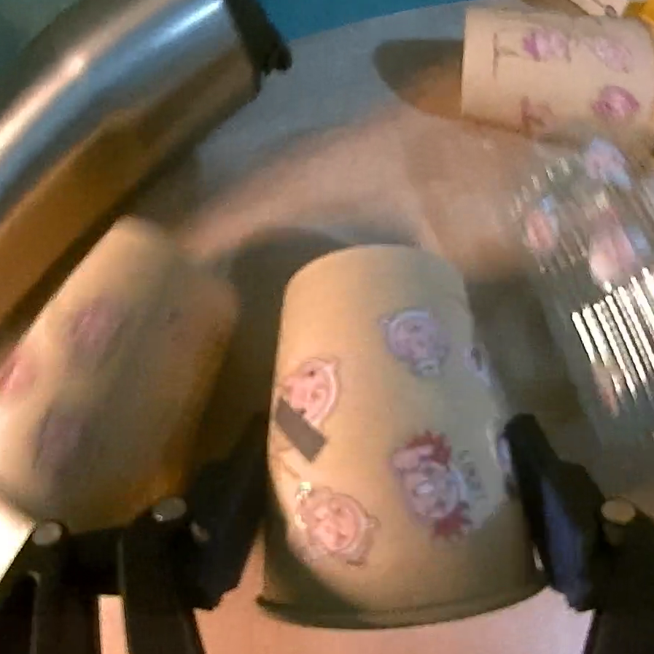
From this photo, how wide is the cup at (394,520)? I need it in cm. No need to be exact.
5 centimetres
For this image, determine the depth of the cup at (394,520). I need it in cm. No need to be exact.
8 centimetres
